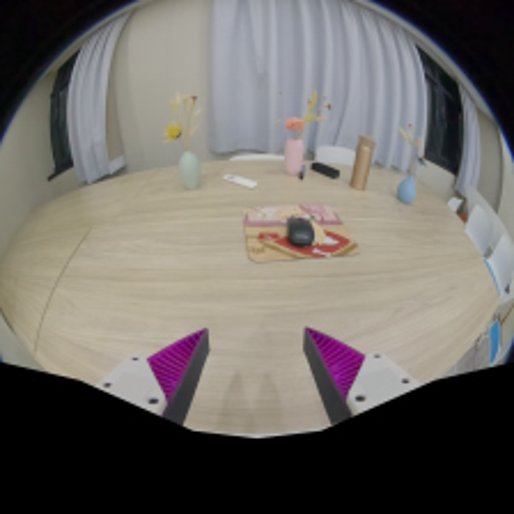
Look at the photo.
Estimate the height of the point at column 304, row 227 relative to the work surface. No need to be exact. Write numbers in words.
Three centimetres.
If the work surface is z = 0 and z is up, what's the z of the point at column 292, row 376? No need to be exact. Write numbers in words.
Zero centimetres.
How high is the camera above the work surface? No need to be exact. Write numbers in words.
Twenty-nine centimetres.
